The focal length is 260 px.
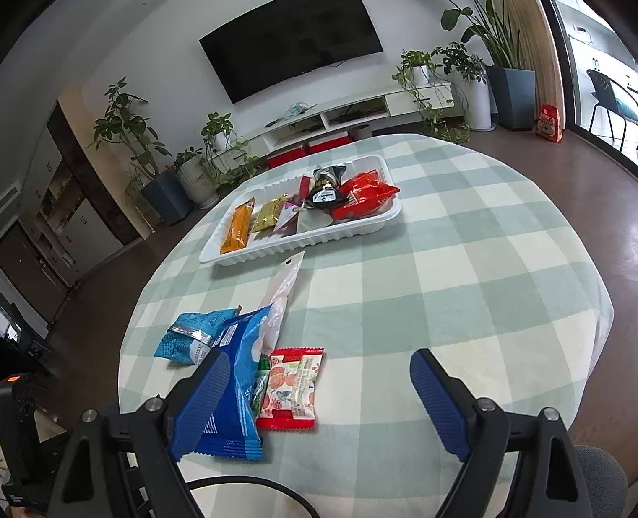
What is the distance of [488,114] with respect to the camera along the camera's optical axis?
1.459 m

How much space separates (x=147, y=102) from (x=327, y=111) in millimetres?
1840

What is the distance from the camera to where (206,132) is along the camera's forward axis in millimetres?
1882

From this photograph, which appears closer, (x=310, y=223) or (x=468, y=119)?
(x=310, y=223)

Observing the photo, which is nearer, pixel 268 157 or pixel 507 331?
pixel 507 331

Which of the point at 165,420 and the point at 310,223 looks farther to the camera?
the point at 310,223

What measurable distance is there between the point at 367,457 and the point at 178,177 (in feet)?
8.196

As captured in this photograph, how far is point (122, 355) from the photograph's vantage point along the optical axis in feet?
0.994

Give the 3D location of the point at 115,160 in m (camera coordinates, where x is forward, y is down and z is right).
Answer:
(2.185, -1.243, -2.399)

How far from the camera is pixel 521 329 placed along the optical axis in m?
0.144

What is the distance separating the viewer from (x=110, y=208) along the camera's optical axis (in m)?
2.354

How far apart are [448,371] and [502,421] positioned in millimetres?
106

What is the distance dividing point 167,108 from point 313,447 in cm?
279.0

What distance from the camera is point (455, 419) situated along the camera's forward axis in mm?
62

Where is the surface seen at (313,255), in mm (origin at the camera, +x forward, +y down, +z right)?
(299, -4, -6)

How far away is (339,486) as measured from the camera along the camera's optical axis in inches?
4.47

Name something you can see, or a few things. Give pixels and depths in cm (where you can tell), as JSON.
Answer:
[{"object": "white tray", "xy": [350, 234], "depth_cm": 29.3}, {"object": "light blue bag", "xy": [191, 337], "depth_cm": 22.0}, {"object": "clear pale sachet", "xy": [282, 293]}, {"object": "dark blue pack", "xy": [233, 392], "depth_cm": 15.4}]

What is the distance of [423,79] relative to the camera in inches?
56.13
